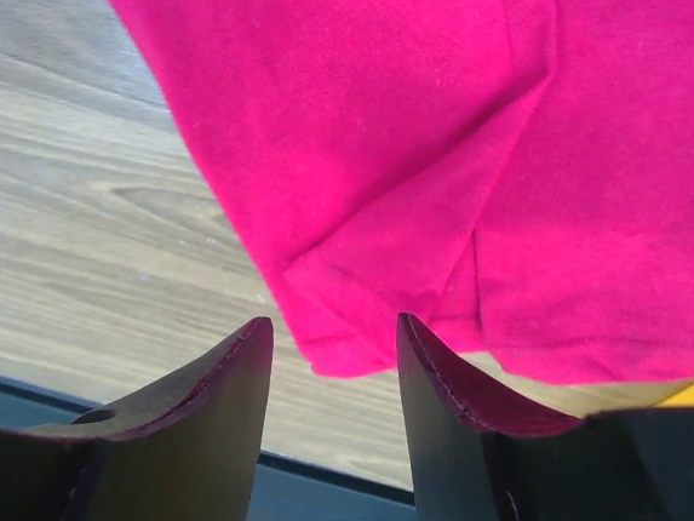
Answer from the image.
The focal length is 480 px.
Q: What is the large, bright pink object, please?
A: A piece of folded fabric
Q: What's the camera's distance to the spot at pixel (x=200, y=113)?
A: The camera is 17.0 cm from the spot at pixel (x=200, y=113).
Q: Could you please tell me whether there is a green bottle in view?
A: No, there is no green bottle in view.
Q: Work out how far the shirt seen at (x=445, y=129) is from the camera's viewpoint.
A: Roughly 16.2 cm from the viewpoint.
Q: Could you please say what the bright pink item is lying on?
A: The bright pink item is lying on a surface with a wood-grain look.
